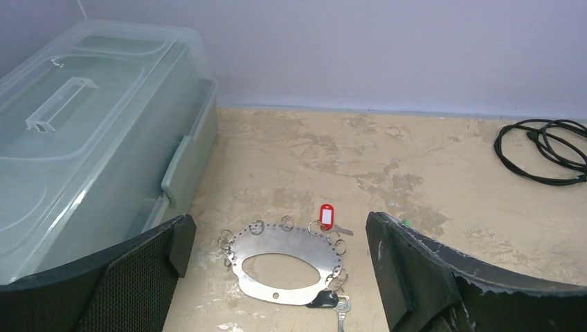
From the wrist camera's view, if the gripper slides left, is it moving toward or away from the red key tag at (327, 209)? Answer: away from
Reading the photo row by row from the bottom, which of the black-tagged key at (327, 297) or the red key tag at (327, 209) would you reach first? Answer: the black-tagged key
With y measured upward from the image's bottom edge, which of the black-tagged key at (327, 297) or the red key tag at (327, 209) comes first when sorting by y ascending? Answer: the black-tagged key
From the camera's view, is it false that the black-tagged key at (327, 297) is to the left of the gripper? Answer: yes
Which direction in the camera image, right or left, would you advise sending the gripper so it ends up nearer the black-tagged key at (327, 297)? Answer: right
